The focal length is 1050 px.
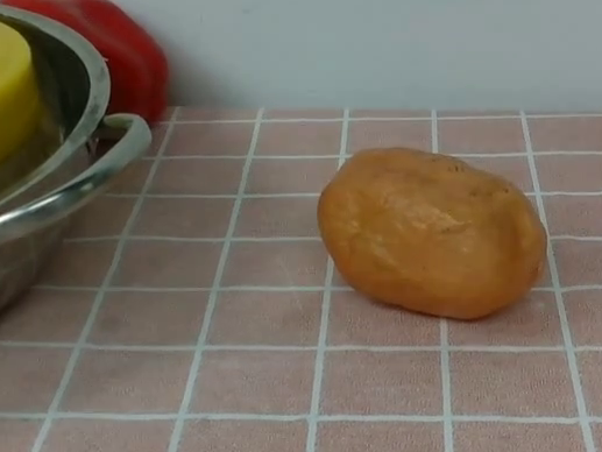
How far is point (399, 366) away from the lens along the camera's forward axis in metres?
0.399

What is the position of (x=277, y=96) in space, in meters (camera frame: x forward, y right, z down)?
(0.621, -0.013, -0.076)

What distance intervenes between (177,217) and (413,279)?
144 mm

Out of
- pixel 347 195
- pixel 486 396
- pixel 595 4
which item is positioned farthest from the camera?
pixel 595 4

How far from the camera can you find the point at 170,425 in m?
0.379

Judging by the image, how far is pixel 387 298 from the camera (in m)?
0.422

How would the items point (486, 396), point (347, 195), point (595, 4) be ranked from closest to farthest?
point (486, 396) → point (347, 195) → point (595, 4)

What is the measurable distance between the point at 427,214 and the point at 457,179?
21 mm

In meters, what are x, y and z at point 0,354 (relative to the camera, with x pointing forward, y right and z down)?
(0.418, -0.118, 0.051)

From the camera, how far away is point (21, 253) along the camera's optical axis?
16.20 inches

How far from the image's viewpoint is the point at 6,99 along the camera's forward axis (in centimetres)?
41.5

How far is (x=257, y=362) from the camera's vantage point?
406mm

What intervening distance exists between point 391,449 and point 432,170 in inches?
4.47

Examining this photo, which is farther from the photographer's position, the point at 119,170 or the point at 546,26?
the point at 546,26

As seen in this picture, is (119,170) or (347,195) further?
(347,195)

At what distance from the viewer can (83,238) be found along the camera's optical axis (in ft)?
1.612

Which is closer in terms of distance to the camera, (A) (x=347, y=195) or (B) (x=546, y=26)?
(A) (x=347, y=195)

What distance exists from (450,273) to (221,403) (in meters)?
0.098

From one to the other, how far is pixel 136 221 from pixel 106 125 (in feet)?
0.255

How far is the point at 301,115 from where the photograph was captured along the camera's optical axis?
0.598 m

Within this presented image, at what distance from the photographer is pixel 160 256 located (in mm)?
474

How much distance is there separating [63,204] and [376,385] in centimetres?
13.1

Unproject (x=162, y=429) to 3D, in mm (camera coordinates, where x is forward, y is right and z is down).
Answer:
(378, -50, 73)
